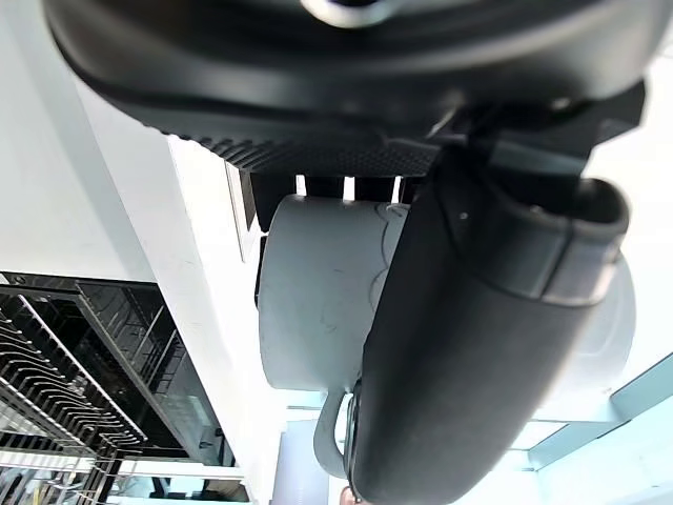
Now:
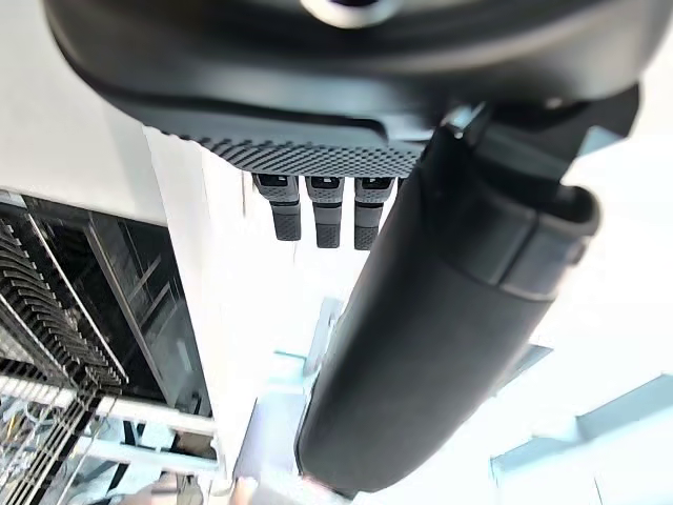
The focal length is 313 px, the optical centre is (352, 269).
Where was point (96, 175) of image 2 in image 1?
[75, 241]
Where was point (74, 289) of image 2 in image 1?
[75, 357]
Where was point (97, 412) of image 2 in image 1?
[120, 474]
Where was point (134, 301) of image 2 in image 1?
[137, 361]
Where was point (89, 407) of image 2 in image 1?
[111, 472]
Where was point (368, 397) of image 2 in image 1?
on the gripper
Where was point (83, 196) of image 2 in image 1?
[66, 264]
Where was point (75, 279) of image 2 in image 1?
[73, 347]
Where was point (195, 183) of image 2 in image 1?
[181, 237]
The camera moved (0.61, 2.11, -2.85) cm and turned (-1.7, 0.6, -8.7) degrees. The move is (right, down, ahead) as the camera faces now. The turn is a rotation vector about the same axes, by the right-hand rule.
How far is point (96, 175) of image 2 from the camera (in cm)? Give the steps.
Match in image 1: (75, 241)
Lens distortion: small
Corrected for the turn = (75, 241) rotated by (1.7, -0.6, 8.7) degrees = (76, 189)
Disparity in x = 76 - 96 = -20 px
Pixels from centre = 76 - 352 = -276 px
Depth = (focal length * move right - pixels from centre * move ahead) / disparity = (313 * 0.61 - (-276) * (-2.85)) / (-20) = (190.93 - 786.6) / (-20) = -595.67 / (-20) = 29.8 cm
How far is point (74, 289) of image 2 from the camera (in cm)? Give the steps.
Match in image 1: (75, 357)
Lens distortion: small
Corrected for the turn = (75, 357) rotated by (1.7, -0.6, 8.7) degrees = (61, 305)
Disparity in y = 305 - 289 = 16 px
Pixels from centre = 305 - 269 = 36 px
Depth = (focal length * move down - pixels from centre * move ahead) / disparity = (313 * 2.11 - 36 * (-2.85)) / 16 = (660.43 - (-102.6)) / 16 = 763.03 / 16 = 47.7 cm
